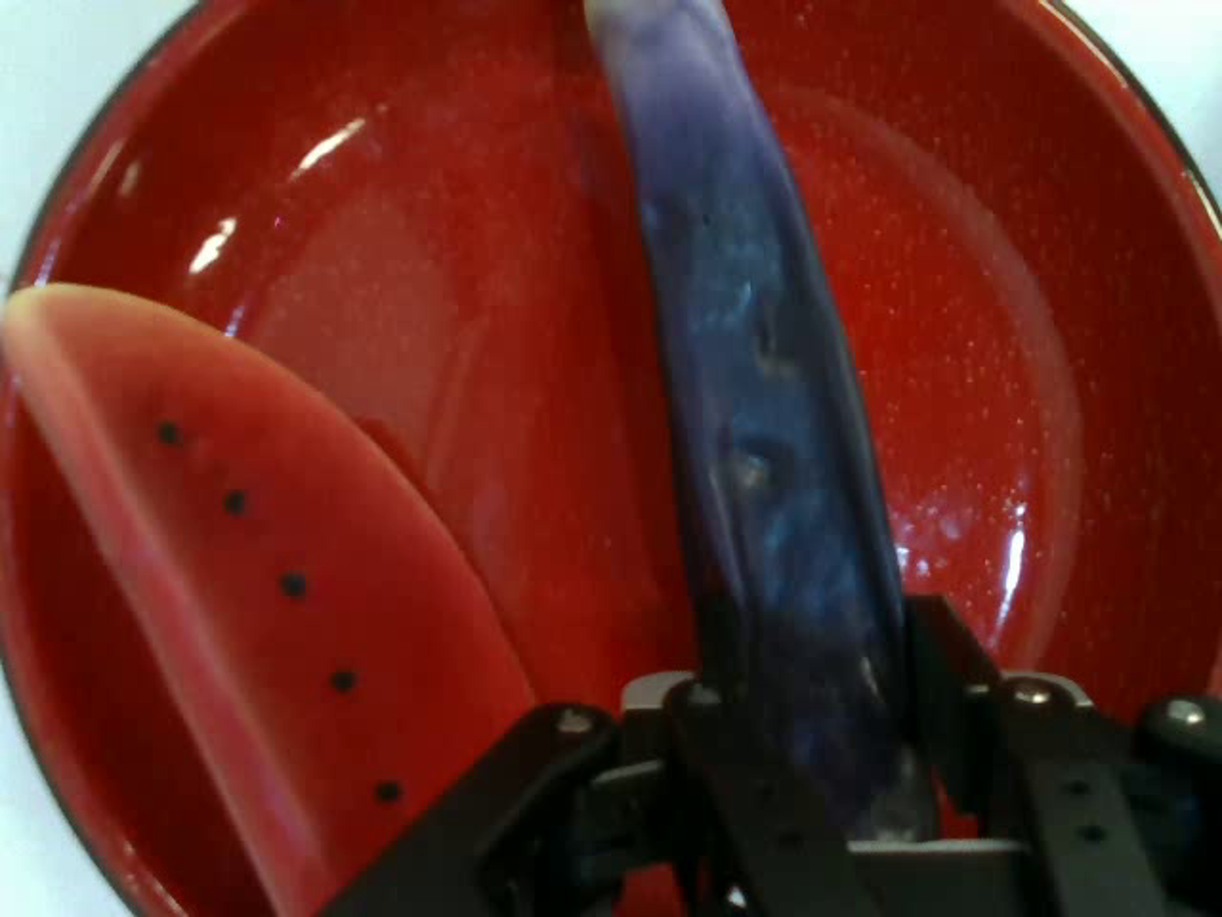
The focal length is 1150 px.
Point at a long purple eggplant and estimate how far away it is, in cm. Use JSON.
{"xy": [783, 511], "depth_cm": 17.6}
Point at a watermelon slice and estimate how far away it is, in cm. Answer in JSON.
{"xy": [333, 650], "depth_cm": 18.8}
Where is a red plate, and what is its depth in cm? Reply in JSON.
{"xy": [379, 190], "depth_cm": 25.7}
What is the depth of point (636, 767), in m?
0.136
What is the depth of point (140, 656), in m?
0.236
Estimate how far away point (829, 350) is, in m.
0.182
